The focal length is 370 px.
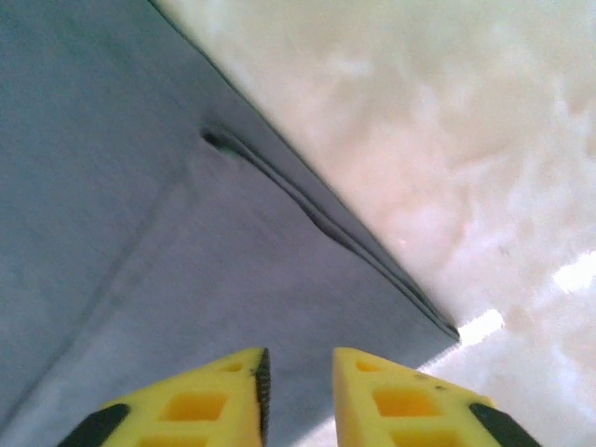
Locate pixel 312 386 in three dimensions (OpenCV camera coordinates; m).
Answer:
(0.007, 0.081, 0.186)

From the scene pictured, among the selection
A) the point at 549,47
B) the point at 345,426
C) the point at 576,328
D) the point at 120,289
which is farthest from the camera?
the point at 120,289

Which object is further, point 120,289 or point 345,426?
point 120,289

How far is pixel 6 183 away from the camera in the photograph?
0.195m

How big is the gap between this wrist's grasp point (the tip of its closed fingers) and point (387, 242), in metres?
0.079

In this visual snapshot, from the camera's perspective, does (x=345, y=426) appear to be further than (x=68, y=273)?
No

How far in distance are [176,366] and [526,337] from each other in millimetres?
175

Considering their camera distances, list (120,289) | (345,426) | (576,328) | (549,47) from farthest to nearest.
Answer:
(120,289) > (576,328) > (549,47) > (345,426)

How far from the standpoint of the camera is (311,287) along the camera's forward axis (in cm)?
17.1

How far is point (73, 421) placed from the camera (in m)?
0.236

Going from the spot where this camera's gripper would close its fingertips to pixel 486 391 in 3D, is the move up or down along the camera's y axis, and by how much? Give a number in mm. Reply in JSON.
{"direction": "down", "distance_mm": 39}

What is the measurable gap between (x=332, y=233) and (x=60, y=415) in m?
0.223

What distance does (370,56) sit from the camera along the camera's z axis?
0.139 m

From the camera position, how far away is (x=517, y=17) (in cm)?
12.5

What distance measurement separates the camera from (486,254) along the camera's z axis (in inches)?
5.86

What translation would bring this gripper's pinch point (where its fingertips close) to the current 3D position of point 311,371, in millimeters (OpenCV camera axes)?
(6, 37, 90)

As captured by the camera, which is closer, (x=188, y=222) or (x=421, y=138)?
(x=421, y=138)

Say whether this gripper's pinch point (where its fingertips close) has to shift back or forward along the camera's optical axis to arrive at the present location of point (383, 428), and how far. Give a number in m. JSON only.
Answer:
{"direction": "back", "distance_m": 0.036}

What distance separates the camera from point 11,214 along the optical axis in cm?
20.0

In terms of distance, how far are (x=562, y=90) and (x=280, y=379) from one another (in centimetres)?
17.4

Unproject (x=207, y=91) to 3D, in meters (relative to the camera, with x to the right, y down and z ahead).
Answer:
(-0.039, -0.058, 0.157)

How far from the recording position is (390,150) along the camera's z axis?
0.146 meters

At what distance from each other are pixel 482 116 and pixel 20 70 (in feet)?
0.687

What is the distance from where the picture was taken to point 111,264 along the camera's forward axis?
194mm

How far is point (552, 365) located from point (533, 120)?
0.339 ft

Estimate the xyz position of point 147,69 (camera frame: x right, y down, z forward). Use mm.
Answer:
(-66, -70, 160)

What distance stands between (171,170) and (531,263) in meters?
0.160
